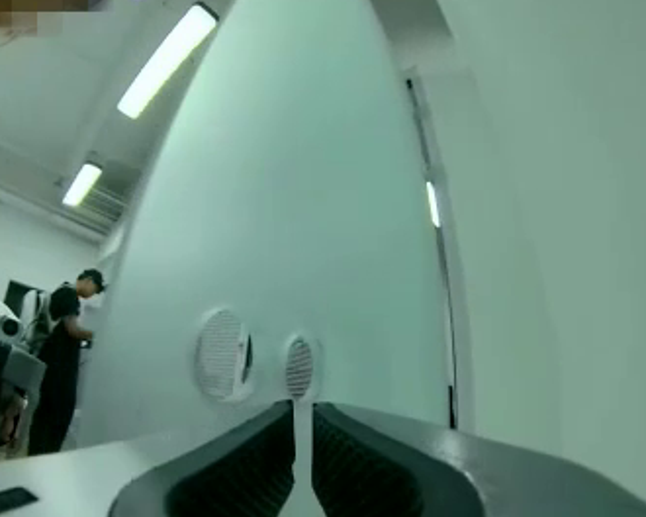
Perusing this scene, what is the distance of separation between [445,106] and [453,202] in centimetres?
42.1

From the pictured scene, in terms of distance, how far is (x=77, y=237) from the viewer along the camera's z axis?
12.483 ft

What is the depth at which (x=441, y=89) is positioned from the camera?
1037mm

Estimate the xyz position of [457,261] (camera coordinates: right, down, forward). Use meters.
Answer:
(0.377, 0.009, 0.800)

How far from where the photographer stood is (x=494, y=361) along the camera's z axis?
2.138 ft

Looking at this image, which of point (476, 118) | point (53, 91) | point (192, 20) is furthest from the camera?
point (53, 91)

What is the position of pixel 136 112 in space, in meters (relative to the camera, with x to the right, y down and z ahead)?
(-1.413, -1.123, 1.865)

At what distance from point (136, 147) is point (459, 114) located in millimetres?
3793

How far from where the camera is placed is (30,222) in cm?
326.4

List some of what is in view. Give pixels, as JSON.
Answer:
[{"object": "round fittings", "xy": [222, 355]}]

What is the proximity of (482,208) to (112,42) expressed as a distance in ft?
10.398

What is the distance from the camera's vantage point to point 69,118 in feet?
8.506

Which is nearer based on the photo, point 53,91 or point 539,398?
point 539,398

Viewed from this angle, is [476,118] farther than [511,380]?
Yes

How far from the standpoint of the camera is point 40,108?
236.8cm

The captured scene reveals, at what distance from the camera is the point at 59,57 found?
1921mm

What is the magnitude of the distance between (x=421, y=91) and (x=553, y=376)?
1.093 m

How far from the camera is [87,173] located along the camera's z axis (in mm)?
2482
